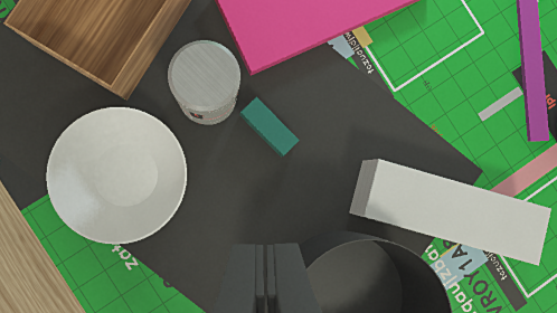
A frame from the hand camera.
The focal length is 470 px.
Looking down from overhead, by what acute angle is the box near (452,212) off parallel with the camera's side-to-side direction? 15°.
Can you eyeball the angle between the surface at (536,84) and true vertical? 90°.
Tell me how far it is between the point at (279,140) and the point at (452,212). 0.203 metres.
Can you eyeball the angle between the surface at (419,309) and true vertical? 3°.
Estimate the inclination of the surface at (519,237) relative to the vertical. 90°.
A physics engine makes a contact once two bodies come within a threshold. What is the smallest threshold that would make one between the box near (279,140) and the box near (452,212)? 0.083 metres.
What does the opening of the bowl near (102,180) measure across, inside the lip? 0.138 metres.
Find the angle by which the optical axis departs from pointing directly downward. 7°.
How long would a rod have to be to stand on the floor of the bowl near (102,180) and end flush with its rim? 0.043 metres.
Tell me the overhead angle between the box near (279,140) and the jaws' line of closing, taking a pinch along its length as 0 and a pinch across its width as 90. 46°.
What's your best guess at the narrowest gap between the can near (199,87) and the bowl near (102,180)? 0.024 metres.
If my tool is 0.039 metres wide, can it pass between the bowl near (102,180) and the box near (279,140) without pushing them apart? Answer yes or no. Yes.
